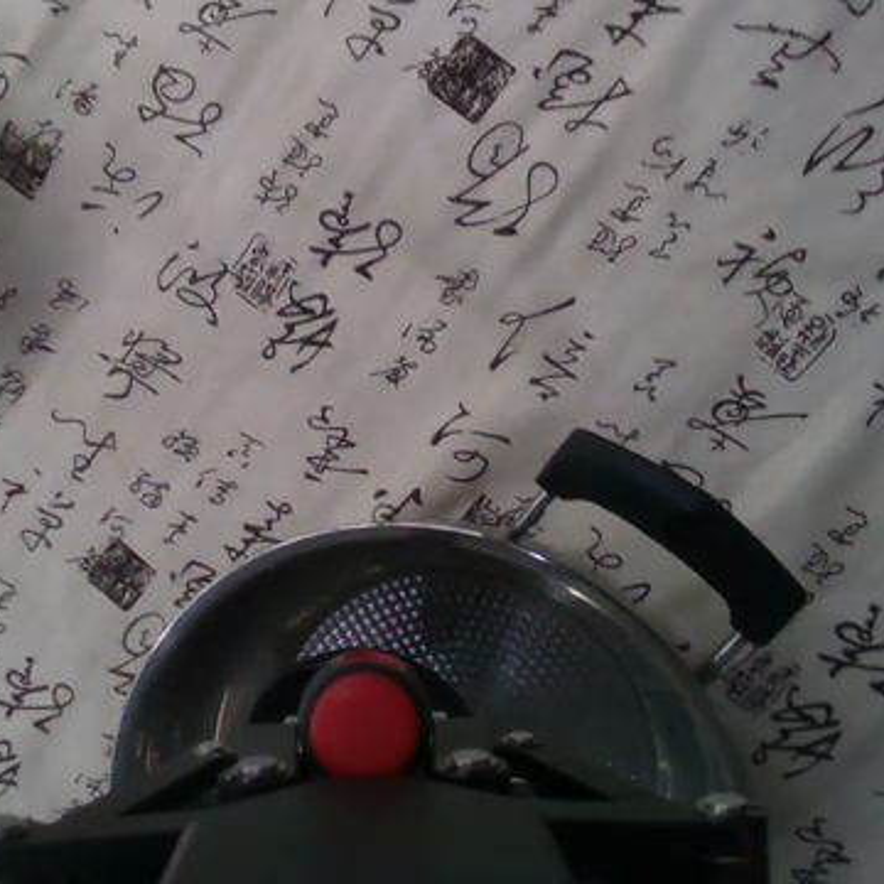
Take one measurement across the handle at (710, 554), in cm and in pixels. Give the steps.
Physical span ≈ 10.3 cm
Opposite edges: (561, 446), (794, 615)
Apparent span = sqrt((794 - 561)^2 + (615 - 446)^2) = 288 px
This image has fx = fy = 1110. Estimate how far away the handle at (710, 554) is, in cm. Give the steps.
Distance = focal length * physical span / apparent span = 1110 * 10.3 / 288 = 39.7 cm
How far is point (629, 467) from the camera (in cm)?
40.7
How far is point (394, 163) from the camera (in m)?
0.523
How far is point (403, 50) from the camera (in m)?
0.515
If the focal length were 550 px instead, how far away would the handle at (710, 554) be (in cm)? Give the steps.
Distance = focal length * physical span / apparent span = 550 * 10.3 / 288 = 19.7 cm
